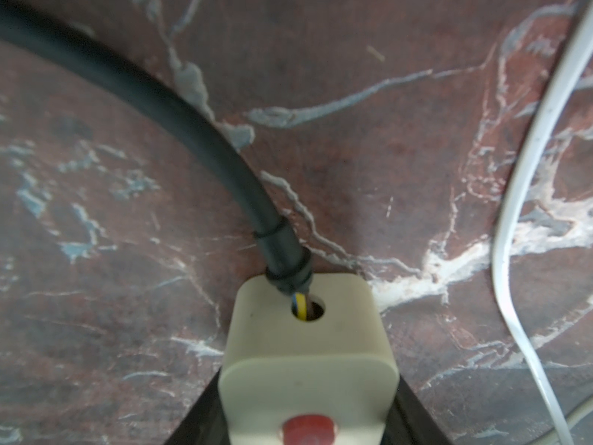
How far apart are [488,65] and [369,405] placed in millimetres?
90

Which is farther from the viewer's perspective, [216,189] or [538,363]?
[538,363]

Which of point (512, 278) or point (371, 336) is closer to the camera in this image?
point (371, 336)

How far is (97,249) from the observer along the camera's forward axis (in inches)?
2.98

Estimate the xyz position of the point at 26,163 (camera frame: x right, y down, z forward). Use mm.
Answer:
(-67, -14, 64)

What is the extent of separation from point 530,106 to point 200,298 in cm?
11.4

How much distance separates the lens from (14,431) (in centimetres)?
10.9

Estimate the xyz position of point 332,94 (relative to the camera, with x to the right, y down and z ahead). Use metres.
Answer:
(0.009, -0.030, 0.062)

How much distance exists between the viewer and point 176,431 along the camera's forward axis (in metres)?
0.072

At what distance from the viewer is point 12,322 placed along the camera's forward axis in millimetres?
85

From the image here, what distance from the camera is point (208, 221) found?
0.075 meters

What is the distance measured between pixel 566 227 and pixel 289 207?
0.333 feet

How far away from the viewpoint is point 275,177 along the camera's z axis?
0.070m

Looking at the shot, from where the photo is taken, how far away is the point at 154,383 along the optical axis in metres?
0.104

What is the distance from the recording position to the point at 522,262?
0.304ft

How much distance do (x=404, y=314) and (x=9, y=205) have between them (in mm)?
129

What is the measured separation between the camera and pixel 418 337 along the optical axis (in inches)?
4.19

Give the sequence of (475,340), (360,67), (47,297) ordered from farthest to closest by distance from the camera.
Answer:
1. (475,340)
2. (47,297)
3. (360,67)

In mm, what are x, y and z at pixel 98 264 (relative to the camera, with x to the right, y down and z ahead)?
(-60, 12, 78)

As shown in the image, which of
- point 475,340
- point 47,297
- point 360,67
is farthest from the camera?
point 475,340

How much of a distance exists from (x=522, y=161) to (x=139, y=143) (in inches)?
4.23

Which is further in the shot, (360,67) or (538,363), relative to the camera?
(538,363)

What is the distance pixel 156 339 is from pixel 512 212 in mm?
131
